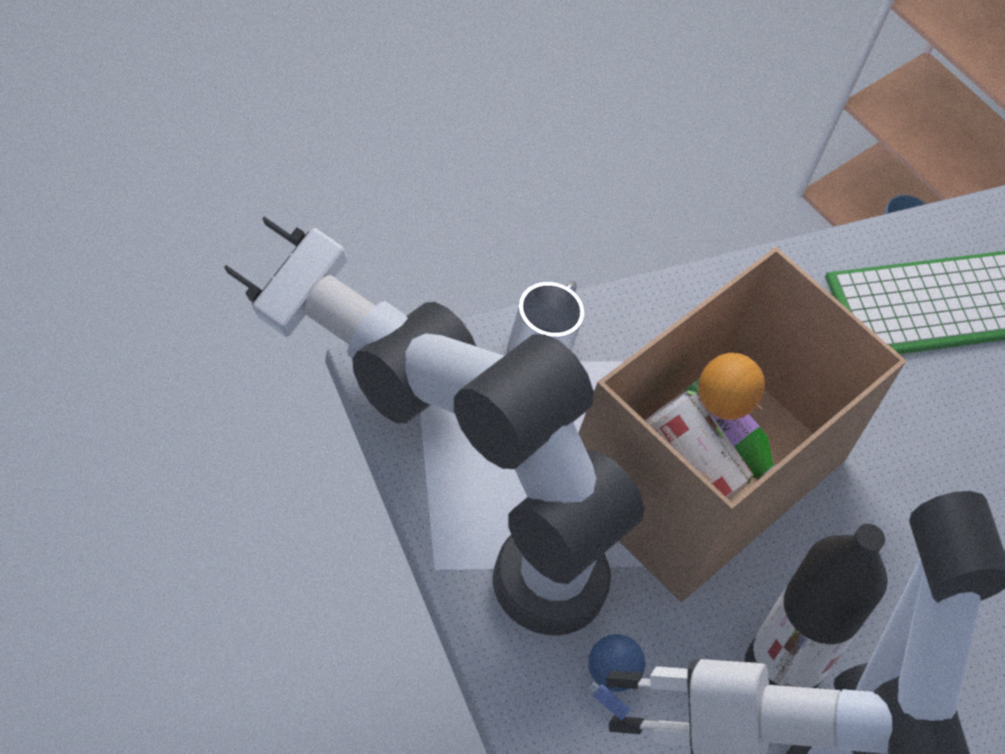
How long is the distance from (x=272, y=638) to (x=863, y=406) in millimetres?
1124

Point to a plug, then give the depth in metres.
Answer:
(610,700), 1.788 metres

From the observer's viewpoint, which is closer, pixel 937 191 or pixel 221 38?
pixel 937 191

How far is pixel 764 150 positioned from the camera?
3606mm

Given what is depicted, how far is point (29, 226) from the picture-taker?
127.47 inches

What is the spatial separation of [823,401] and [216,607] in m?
1.080

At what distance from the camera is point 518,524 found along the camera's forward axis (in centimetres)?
201.6

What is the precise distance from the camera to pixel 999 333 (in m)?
2.452

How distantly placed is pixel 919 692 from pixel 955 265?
3.171 ft

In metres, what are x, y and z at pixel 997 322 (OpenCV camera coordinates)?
(0.636, -0.071, 2.461)

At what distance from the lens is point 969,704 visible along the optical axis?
2.168 meters

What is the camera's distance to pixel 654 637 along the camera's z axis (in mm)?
2149

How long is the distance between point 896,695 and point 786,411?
0.701m

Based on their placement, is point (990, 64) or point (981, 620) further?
point (990, 64)

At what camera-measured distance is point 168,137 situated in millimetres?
3390

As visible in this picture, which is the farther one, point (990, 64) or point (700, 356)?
point (990, 64)

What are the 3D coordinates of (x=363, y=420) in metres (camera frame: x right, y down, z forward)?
(-0.163, 0.051, 2.242)

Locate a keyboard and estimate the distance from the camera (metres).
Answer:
(928, 301), 2.462 metres

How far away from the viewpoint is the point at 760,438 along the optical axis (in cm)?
218.6
